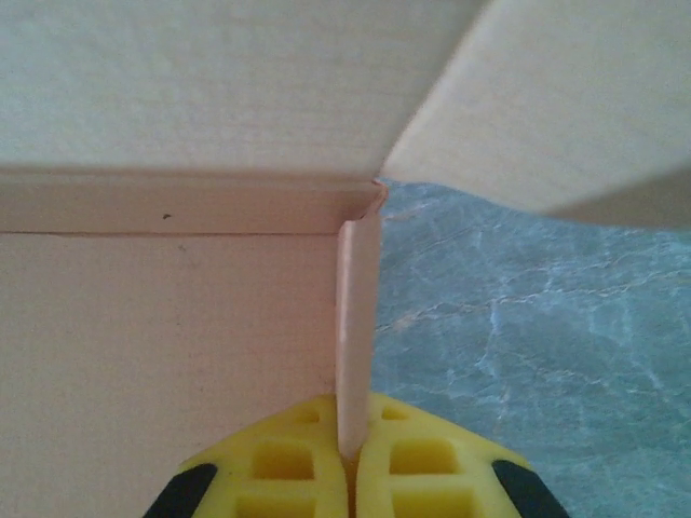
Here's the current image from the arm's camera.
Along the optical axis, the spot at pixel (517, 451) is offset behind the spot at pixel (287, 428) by 13.8 centimetres.
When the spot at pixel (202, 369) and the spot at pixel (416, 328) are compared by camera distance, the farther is the spot at pixel (416, 328).
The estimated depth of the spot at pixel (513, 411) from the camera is 22.5 centimetres.
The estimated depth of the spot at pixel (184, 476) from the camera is 6.2 centimetres.
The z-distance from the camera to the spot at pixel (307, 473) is 7.1 centimetres.
